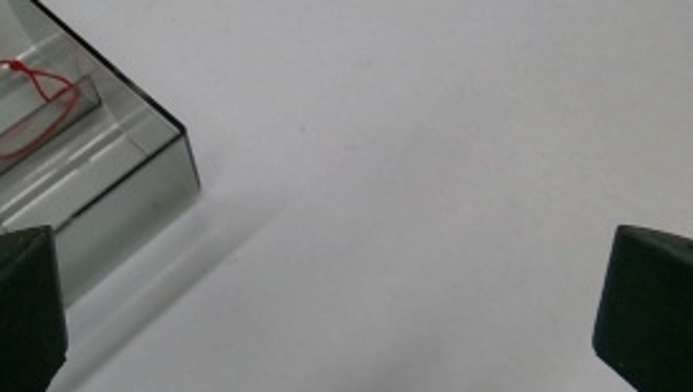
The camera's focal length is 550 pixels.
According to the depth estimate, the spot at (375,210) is 0.206 m from the camera.
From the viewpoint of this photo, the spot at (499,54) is 0.248 m away.
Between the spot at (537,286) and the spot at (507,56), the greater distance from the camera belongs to the spot at (507,56).
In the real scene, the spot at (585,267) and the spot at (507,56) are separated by 0.098 m, point to point.
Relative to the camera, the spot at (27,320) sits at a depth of 0.073 m.
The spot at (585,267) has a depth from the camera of 0.200 m.
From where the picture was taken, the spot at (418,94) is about 0.235 m away.
